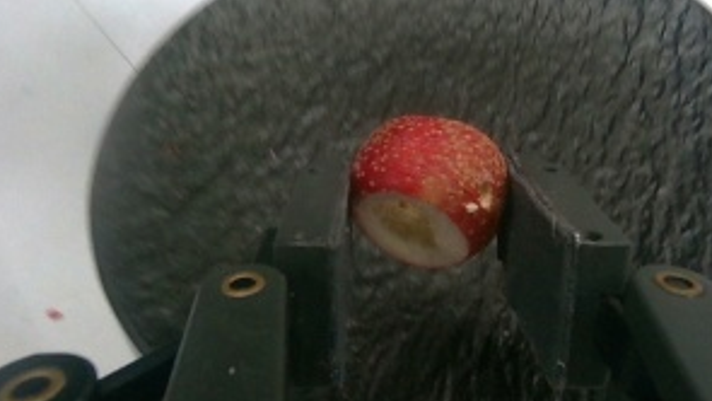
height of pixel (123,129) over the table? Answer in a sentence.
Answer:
Measured up from the table, pixel (123,129) is at 0.022 m.
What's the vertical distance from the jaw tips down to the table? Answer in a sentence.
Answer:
The tool tip's height over the table is 0.050 m.
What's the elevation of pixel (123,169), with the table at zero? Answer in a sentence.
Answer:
Measured up from the table, pixel (123,169) is at 0.021 m.
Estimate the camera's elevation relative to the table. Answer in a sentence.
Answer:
The camera is 0.144 m above the table.
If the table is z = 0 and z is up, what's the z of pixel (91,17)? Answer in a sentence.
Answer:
Measured up from the table, pixel (91,17) is at 0.000 m.
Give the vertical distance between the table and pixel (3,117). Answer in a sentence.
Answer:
Relative to the table, the height of pixel (3,117) is 0.000 m.
